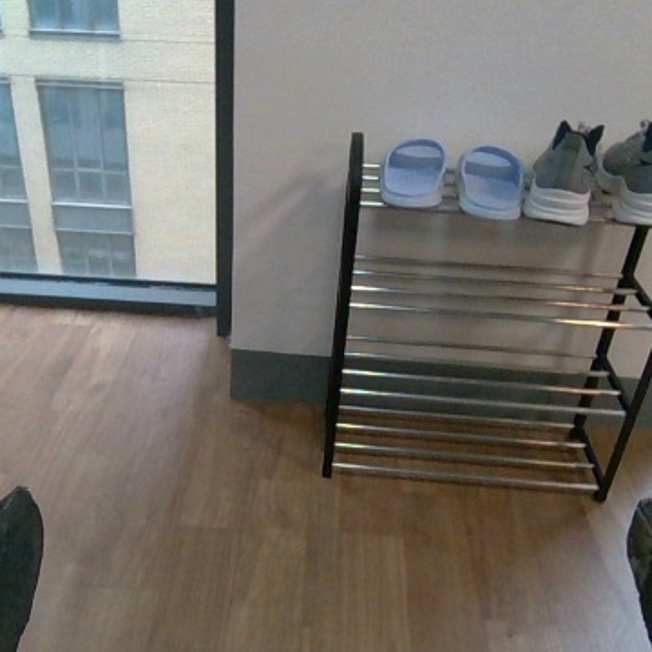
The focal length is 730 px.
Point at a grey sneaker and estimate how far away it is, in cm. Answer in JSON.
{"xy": [564, 171], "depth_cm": 95.1}
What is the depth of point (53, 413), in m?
1.365
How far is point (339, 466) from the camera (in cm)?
121.5
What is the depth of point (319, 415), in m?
1.363
